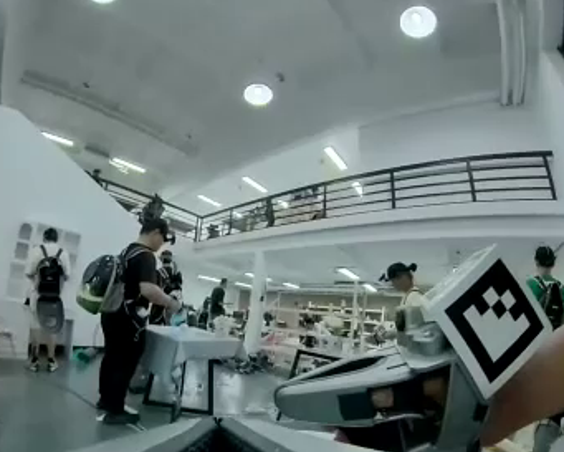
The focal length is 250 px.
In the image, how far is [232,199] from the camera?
10302mm

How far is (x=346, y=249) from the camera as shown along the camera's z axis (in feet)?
16.661

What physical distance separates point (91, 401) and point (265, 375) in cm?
297.2

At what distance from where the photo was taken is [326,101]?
19.734ft

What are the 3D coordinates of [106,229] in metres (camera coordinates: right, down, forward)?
(-2.930, -0.085, 3.627)

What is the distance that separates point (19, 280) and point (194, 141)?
6.250m

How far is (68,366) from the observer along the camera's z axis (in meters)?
2.054

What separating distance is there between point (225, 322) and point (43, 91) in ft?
24.404

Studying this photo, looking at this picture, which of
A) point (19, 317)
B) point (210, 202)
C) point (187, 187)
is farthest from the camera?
point (210, 202)

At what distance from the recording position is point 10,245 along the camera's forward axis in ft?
7.271

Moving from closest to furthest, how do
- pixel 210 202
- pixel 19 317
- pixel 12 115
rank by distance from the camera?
pixel 19 317 < pixel 12 115 < pixel 210 202

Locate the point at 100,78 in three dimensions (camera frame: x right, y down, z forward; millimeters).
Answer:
(-3986, -3850, 4859)

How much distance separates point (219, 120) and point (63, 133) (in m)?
4.916

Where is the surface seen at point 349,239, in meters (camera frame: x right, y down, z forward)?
(1.238, 0.217, 4.709)

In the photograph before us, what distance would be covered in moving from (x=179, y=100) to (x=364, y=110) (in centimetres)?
434.0

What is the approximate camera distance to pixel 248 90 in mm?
4874

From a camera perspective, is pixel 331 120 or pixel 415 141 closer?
pixel 415 141

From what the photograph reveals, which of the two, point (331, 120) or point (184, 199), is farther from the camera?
point (184, 199)

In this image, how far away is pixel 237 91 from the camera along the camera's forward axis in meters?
5.933

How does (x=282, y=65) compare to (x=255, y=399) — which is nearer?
(x=255, y=399)

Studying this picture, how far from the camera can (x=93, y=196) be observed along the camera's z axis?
353.9 cm

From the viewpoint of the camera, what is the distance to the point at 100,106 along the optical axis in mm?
5540

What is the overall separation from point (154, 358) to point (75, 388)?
47.31 inches
